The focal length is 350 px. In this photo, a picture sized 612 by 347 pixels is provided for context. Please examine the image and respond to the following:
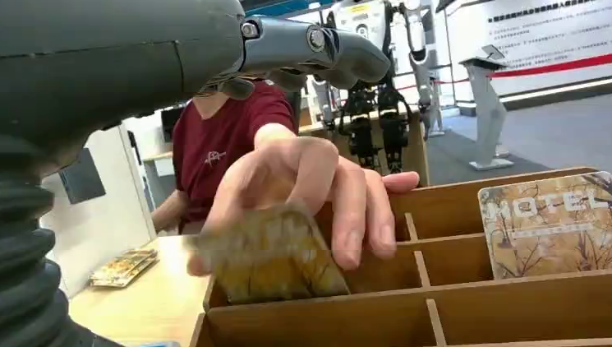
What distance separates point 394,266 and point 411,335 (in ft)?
0.096

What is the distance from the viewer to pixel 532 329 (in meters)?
0.132

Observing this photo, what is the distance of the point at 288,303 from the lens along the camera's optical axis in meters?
0.141

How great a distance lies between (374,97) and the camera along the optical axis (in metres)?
1.796

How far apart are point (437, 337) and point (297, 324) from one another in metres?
0.053

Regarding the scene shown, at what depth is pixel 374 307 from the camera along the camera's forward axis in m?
0.137

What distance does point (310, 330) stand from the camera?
0.469ft

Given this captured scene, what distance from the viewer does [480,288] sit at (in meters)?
0.130

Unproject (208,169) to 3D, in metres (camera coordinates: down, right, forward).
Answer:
(-0.008, -0.221, 0.790)

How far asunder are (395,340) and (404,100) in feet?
5.692

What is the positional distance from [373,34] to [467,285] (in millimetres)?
1646

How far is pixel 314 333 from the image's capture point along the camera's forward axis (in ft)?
0.470

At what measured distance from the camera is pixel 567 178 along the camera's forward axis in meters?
0.148

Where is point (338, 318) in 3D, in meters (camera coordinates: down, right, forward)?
(0.058, 0.013, 0.140)

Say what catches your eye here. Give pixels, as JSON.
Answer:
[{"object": "blurred patterned card", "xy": [272, 256]}]
